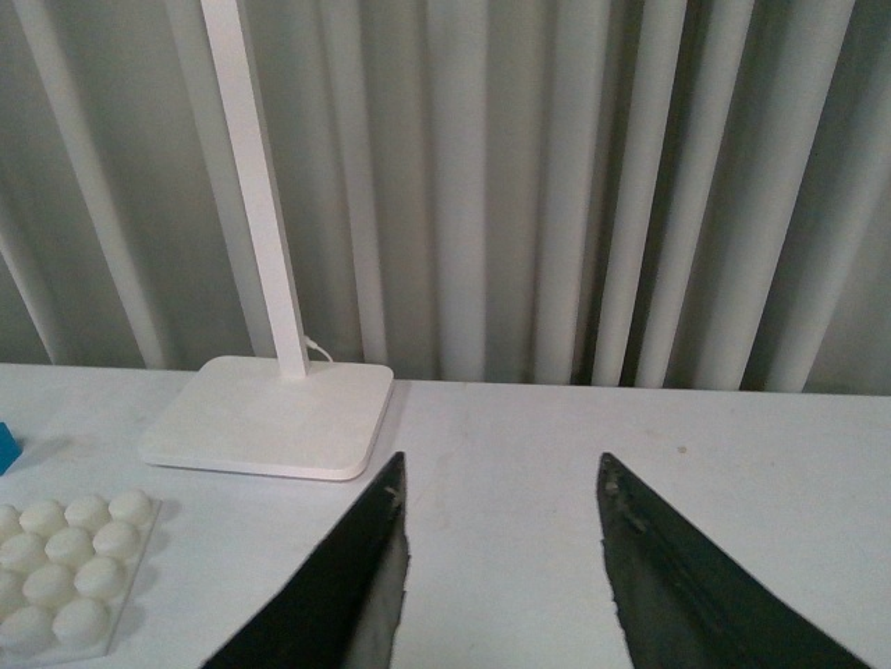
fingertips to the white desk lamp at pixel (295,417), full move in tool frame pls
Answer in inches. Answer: Left 5.9 inches, down 9.9 inches, forward 13.3 inches.
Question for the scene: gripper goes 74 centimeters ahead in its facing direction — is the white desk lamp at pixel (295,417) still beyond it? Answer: No.
